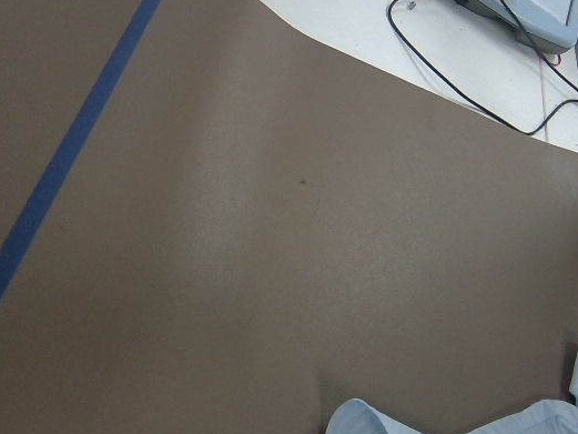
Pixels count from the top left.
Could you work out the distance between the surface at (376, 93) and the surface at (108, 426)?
26.0 centimeters
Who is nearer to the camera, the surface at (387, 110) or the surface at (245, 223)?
the surface at (245, 223)
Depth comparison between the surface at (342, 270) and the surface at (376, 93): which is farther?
the surface at (376, 93)
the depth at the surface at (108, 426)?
20.8 centimeters
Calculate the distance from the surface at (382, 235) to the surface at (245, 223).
8.2 centimeters
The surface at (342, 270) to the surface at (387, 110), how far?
12.8 centimeters
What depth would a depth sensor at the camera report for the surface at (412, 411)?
25.7 centimeters
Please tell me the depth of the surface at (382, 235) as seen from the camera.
30.0 centimeters
